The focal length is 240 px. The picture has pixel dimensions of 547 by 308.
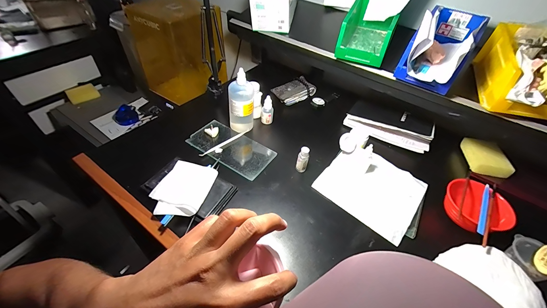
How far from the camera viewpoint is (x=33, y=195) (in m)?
1.31

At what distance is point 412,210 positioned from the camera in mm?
471

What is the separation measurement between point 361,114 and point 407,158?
0.526ft

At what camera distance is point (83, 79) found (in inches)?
38.08

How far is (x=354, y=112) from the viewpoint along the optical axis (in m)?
0.65

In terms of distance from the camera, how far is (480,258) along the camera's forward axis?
1.266 feet

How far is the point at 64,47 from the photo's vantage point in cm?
86.3

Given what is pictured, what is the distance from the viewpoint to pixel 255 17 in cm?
59.6

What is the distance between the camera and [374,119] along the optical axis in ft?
2.08

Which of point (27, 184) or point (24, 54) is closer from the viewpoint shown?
point (24, 54)

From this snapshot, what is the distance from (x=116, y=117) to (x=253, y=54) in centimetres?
54.3

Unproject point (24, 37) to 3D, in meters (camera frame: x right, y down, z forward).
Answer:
(-0.877, -0.410, 0.846)

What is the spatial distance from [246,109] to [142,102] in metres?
0.61

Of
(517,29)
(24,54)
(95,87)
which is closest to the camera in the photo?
(517,29)

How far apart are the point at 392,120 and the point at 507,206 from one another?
0.29 m

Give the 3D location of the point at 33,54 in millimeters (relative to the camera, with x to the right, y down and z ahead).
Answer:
(-808, -334, 808)

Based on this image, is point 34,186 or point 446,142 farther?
point 34,186

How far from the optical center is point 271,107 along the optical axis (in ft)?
2.02

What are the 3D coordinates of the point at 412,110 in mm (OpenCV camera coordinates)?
(386, -122, 665)

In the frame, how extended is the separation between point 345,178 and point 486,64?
0.34 m

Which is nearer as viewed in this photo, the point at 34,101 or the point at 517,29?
the point at 517,29

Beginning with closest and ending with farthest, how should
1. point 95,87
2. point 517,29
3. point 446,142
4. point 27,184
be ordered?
point 517,29 < point 446,142 < point 95,87 < point 27,184

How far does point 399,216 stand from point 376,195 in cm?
5.8
